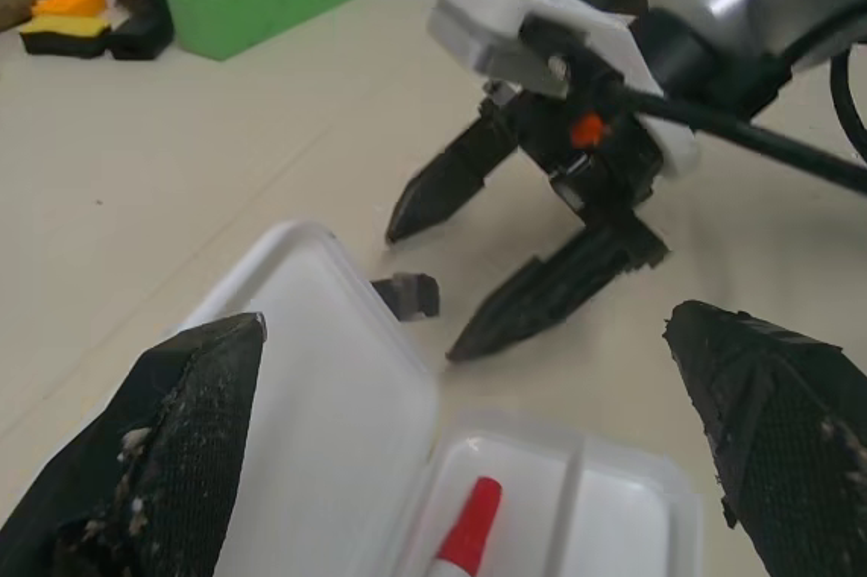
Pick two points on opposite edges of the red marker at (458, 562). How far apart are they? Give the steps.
Physical size ≈ 1.3 cm
Edge pixels: (438, 555), (478, 570)
Apparent size = √((478 - 438)² + (570 - 555)²) = 43 px
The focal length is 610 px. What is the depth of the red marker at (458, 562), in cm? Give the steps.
Distance from the camera = focal length · physical size / apparent size = 610 · 1.3 / 43 = 18.4 cm
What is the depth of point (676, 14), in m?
0.214
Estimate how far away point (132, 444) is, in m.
0.062
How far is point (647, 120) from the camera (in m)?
0.193
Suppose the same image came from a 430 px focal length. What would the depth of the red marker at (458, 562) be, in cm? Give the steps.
Distance from the camera = focal length · physical size / apparent size = 430 · 1.3 / 43 = 13.0 cm
